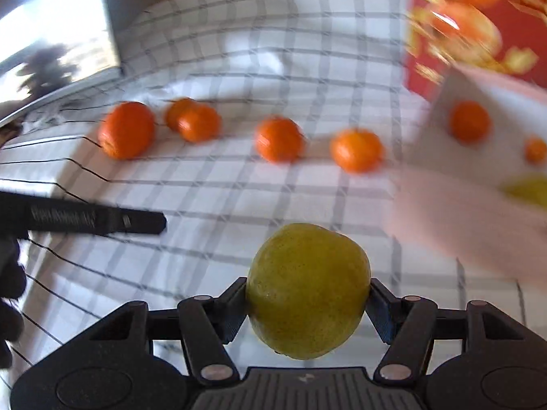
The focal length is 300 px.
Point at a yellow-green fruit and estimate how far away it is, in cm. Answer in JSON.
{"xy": [308, 281], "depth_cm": 10.2}
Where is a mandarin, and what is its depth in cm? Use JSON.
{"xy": [125, 133], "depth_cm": 30.2}
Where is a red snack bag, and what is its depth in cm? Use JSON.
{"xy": [461, 18], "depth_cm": 23.9}
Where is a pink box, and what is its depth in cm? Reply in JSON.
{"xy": [450, 206], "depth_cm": 16.8}
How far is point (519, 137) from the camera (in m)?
0.268
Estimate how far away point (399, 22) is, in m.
0.338
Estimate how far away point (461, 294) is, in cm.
17.8
